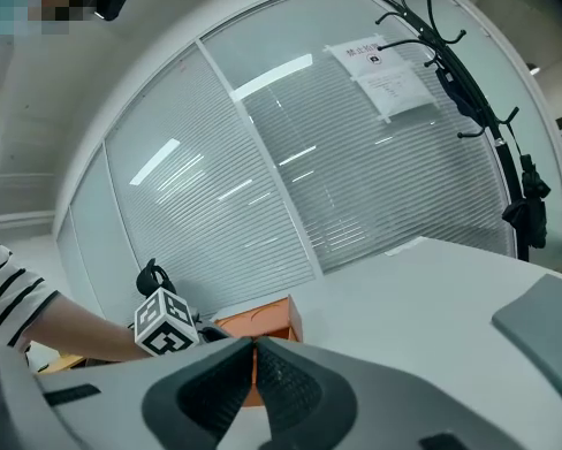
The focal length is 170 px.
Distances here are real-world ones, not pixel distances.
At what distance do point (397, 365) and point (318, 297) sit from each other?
36.8 centimetres

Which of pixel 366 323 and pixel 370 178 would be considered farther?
pixel 370 178

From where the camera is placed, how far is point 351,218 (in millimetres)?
723

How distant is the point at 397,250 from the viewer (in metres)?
0.64

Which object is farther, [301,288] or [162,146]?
[162,146]

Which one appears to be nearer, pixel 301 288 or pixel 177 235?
pixel 301 288

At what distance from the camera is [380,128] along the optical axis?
682 millimetres

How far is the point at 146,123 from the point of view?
0.89 meters

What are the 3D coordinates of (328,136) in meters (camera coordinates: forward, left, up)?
(0.726, -0.211, 0.382)

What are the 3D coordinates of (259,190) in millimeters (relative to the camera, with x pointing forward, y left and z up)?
(783, 94, 158)

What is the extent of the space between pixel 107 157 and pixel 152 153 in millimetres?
613

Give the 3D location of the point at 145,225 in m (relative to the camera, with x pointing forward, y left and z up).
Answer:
(0.916, 0.859, 0.023)

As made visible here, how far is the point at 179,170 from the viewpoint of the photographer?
33.61 inches

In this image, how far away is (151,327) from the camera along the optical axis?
15.5 centimetres

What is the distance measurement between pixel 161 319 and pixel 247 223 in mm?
648

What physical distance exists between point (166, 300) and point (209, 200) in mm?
698

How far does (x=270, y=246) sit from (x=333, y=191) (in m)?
0.36

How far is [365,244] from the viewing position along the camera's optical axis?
71.3cm

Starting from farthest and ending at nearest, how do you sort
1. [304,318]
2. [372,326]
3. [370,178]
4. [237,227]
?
[237,227], [370,178], [304,318], [372,326]

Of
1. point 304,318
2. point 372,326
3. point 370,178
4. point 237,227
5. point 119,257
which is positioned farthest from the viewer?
point 119,257

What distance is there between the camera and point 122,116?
0.95 metres

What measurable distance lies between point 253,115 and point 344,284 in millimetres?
831

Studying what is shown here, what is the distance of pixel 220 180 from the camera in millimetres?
812
